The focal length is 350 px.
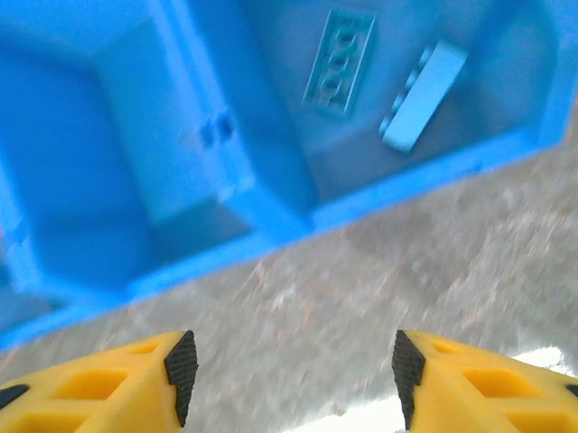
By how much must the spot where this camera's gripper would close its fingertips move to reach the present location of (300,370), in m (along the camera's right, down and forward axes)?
(0.006, 0.094, 0.195)

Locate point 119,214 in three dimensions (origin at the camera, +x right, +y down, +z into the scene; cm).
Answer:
(-14.1, 0.1, 28.6)

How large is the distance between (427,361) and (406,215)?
194 millimetres

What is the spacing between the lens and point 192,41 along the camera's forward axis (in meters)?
0.171

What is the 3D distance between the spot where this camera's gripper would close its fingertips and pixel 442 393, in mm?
39

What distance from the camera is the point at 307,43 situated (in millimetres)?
264

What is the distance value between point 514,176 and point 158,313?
31.1 cm

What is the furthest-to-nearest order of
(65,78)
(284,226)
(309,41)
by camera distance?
(65,78) > (309,41) > (284,226)

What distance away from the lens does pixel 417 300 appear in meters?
0.258

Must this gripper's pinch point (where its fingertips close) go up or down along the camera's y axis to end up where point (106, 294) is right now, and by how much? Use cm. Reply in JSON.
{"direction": "down", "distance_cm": 2.3}

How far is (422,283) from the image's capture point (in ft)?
0.840

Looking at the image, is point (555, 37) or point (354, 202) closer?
point (555, 37)

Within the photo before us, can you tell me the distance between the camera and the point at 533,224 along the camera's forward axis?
23.3cm

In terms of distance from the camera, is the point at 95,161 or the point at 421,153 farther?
the point at 95,161

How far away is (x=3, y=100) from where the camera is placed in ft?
0.761

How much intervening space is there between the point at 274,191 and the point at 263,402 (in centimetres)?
21.1

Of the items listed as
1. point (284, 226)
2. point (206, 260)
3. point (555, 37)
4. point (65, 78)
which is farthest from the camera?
point (65, 78)

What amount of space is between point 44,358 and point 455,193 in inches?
17.06

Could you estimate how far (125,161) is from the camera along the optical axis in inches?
12.39

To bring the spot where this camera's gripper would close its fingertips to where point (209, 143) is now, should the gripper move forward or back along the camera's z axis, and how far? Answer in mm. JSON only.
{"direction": "forward", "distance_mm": 80}

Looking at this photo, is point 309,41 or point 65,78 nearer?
point 309,41

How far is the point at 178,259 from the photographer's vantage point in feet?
1.020

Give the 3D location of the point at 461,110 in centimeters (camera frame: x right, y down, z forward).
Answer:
(11.4, -6.9, 23.6)

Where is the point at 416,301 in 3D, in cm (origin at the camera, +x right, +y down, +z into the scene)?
(9.1, 6.5, 25.8)

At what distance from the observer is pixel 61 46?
0.292 m

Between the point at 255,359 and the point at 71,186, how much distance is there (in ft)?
0.652

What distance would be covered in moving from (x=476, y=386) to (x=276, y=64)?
0.257 metres
